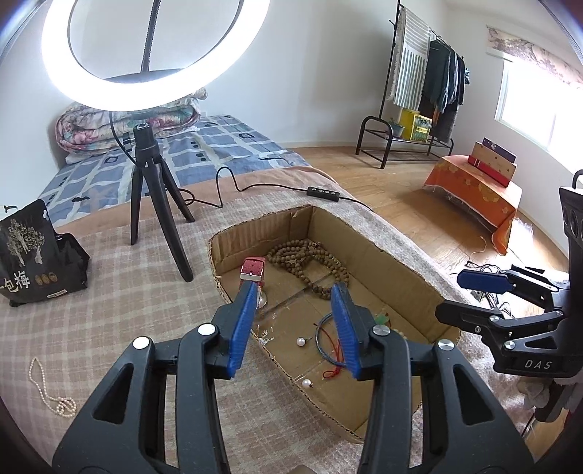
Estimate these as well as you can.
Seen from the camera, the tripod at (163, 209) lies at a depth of 0.242 m.
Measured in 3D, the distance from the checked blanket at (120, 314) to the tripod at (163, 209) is 0.144 m.
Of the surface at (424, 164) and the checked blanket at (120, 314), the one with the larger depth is the surface at (424, 164).
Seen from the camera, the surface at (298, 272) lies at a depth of 0.281 m.
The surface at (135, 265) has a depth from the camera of 0.268 m.
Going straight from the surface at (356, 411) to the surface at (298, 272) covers 0.180 m.
